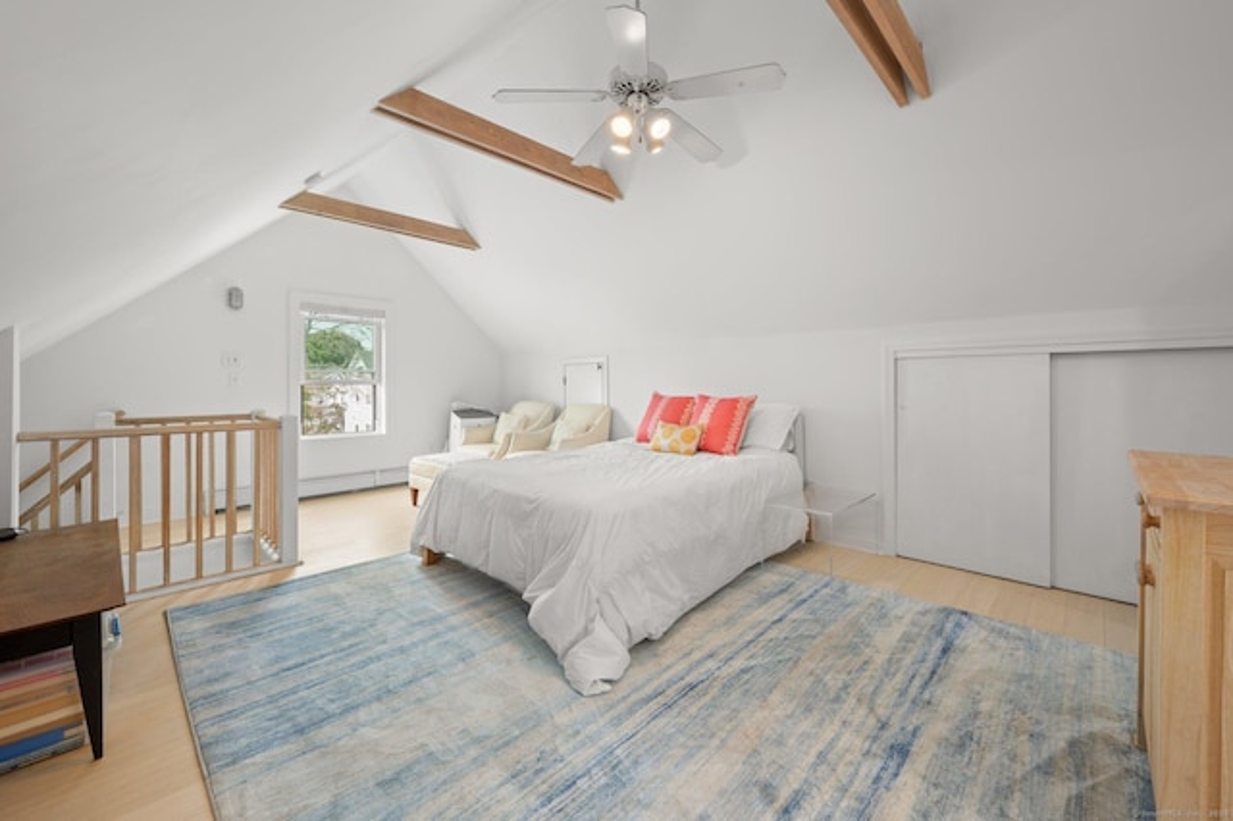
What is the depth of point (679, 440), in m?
3.61
